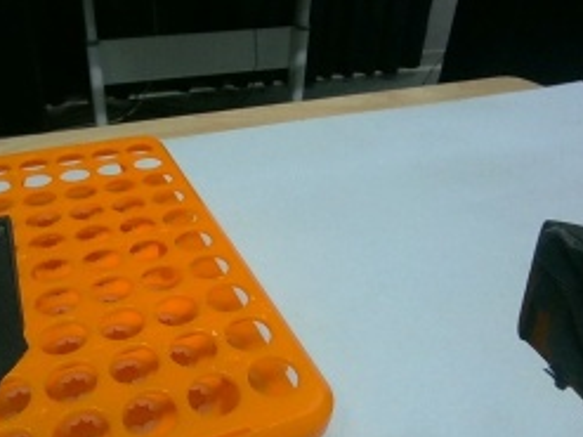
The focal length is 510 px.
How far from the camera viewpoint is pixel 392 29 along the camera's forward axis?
262.1 cm

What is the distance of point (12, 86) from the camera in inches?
61.49

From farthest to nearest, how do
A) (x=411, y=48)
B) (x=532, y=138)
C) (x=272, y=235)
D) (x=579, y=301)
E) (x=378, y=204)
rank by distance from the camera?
(x=411, y=48) > (x=532, y=138) > (x=378, y=204) > (x=272, y=235) > (x=579, y=301)

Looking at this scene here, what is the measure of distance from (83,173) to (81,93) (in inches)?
78.05

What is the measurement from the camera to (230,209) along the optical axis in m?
0.371

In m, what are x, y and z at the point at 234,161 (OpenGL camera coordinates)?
(-0.049, 0.048, -0.434)

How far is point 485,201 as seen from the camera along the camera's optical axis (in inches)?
16.22

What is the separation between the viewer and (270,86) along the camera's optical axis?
241.5cm

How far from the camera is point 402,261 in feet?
1.105

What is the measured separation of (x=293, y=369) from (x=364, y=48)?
2.591 meters

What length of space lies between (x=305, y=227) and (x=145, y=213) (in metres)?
0.125

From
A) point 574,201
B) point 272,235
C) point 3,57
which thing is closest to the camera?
point 272,235

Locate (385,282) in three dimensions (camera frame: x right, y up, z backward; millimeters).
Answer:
(55, -38, -317)

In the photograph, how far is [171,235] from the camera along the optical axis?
0.254 metres

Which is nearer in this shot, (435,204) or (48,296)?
(48,296)

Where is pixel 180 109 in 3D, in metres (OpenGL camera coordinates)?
(-0.472, 0.459, -2.129)

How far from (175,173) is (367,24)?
2.433m

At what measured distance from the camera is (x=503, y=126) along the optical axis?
548 millimetres

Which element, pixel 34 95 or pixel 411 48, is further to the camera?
pixel 411 48

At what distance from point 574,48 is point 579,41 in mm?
19

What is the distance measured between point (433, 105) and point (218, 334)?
0.463m

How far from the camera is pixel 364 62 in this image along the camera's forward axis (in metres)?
2.642

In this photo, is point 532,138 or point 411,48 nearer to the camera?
point 532,138
